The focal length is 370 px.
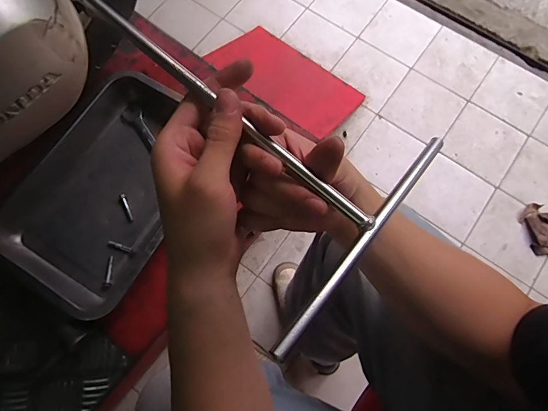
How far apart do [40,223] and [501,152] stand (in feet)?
3.731

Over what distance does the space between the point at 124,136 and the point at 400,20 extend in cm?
107.9

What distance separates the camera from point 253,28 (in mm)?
1243

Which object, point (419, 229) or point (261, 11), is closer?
point (419, 229)

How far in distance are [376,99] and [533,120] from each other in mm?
471

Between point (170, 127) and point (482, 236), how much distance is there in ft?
3.406

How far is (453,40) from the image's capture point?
48.57 inches

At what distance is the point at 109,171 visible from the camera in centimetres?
53.2

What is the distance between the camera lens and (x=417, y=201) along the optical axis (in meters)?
1.054

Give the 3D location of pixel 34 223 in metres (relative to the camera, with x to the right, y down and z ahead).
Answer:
(-0.327, 0.025, 0.511)

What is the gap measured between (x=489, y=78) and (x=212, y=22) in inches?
35.66

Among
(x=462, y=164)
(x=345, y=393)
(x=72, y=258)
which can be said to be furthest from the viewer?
(x=462, y=164)

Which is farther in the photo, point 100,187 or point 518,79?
point 518,79

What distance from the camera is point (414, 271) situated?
357 mm

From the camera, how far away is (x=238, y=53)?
3.599 feet

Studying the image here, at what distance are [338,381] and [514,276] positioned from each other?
1.815 ft

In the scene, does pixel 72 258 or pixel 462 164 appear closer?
pixel 72 258

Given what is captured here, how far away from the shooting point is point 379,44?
4.038 feet

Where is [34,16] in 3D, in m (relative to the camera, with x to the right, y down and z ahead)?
(-0.165, -0.131, 0.258)

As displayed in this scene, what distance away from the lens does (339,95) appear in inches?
44.49

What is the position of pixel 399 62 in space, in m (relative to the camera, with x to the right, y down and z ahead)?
(0.404, -0.458, 1.201)

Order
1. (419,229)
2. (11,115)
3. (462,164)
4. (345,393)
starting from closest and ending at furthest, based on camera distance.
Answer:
(11,115), (419,229), (345,393), (462,164)

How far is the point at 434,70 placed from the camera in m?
1.193
